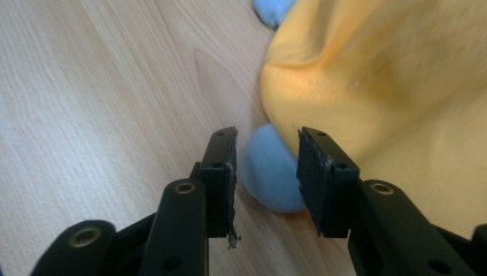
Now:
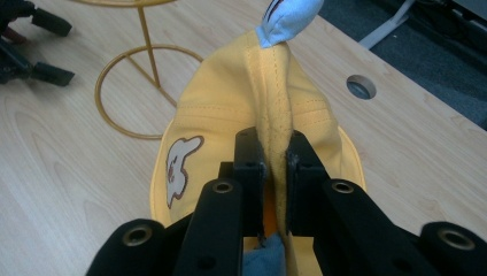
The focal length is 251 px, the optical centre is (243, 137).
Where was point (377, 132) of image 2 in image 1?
out of view
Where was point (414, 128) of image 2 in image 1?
out of view
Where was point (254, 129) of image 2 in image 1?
moved
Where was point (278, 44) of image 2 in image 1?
moved
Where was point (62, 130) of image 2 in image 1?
out of view
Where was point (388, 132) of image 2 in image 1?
out of view
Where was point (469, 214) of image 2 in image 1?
out of view
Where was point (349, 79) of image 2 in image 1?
out of view
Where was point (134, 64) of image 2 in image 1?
out of view
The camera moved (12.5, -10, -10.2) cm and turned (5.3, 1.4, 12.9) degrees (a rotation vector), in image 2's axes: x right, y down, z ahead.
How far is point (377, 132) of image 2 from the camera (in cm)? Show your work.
In image 1: out of view, so can't triangulate
Depth ≈ 35.7 cm
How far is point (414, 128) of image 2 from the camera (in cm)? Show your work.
In image 1: out of view, so can't triangulate
Depth ≈ 37.0 cm
